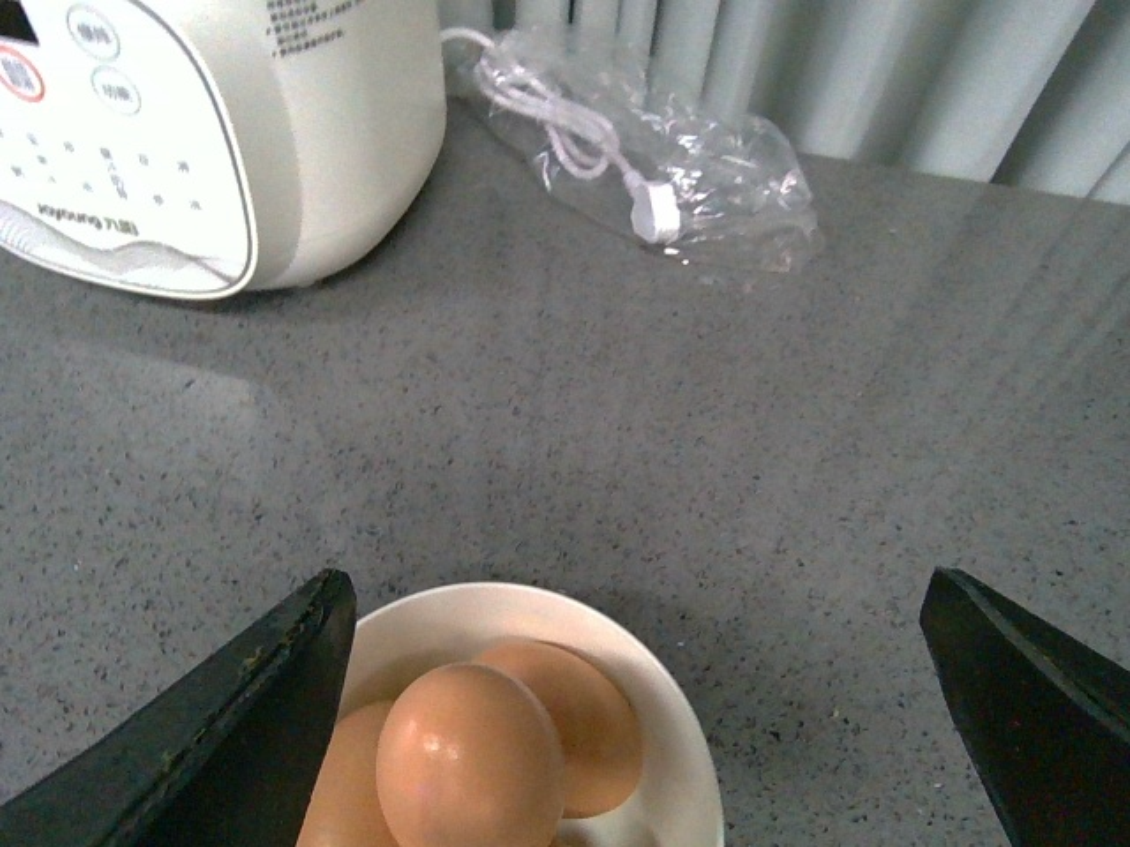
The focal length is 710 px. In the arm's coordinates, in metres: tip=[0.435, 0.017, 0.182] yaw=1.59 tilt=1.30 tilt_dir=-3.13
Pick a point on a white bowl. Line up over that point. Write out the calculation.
White bowl: pixel (426, 630)
Spot straight below the gripper: (576, 781)
Error right in the picture ≈ -0.042 m
Error up in the picture ≈ 0.046 m
Picture right, in the arm's axes = (cos(yaw), sin(yaw)) = (cos(1.59), sin(1.59)) = (-0.019, 1.000)
Picture up, in the arm's axes = (-sin(yaw), cos(yaw)) = (-1.000, -0.019)
Move = error right × picture right + error up × picture up = -0.042 × (-0.019, 1.000) + 0.046 × (-1.000, -0.019) = (-0.045, -0.043) m
Target = tip + move = (0.435, 0.017) + (-0.045, -0.043) = (0.390, -0.026) m
Distance to move = √((-0.045)² + (-0.043)²) = 0.062 m
Lined up to begin with (within 0.02 m)? 0.062 ≥ 0.02, so no
